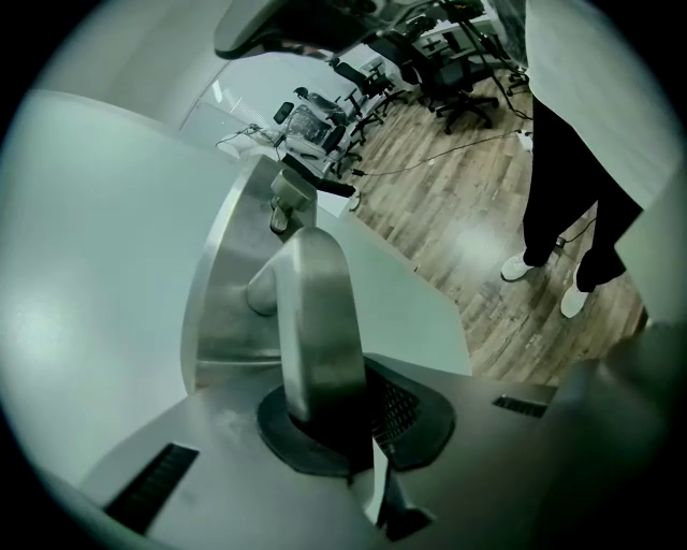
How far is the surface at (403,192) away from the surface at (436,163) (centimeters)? 41
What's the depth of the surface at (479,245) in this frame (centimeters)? 83
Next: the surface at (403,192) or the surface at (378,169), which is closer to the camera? surface at (403,192)
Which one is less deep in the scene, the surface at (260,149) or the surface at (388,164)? surface at (260,149)
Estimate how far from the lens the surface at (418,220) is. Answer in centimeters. 119
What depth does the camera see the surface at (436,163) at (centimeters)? 118
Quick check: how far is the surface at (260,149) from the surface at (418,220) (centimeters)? 149
